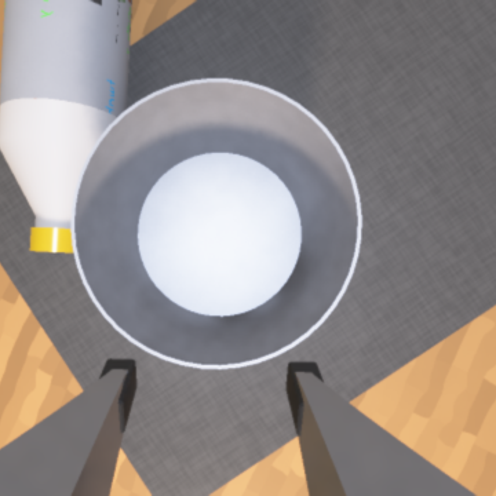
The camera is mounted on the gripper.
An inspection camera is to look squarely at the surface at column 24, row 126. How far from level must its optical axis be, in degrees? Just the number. 78
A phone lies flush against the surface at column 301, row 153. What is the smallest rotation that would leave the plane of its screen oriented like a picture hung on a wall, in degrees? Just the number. 4
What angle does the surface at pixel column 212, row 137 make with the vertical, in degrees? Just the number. 4
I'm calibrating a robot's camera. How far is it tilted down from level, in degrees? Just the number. 87
